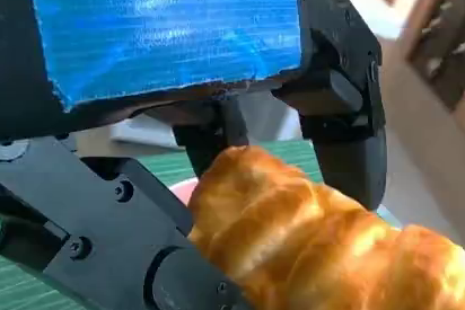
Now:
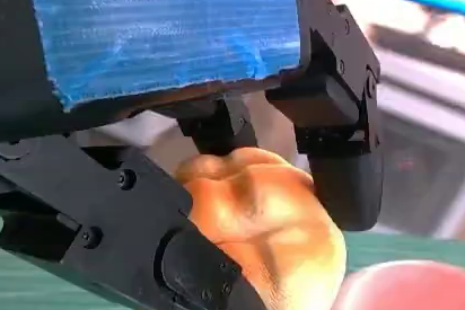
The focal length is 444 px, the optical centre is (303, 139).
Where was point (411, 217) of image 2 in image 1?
[253, 127]
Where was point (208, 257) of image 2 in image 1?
on the gripper
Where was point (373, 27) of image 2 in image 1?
out of view
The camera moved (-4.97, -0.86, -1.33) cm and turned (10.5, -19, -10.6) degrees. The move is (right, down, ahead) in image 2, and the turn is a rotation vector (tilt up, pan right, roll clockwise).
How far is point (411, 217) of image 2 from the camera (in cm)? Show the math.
In image 1: (253, 127)
Lens distortion: small
Corrected for the turn = (253, 127) rotated by (-10.5, 19, 10.6) degrees = (397, 214)
Parallax in x = 397 − 411 = -14 px
Pixels from centre = 397 − 303 = 94 px
Depth = (focal length × move right − pixels from centre × move ahead) ÷ parallax = (444 × (-4.97) − 94 × (-1.33)) ÷ (-14) = (-2206.68 − (-125.02)) ÷ (-14) = -2081.66 ÷ (-14) = 148.7 cm
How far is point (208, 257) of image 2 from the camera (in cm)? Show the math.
In image 1: it moves with the camera, so can't triangulate
Estimated depth ≈ 9.5 cm
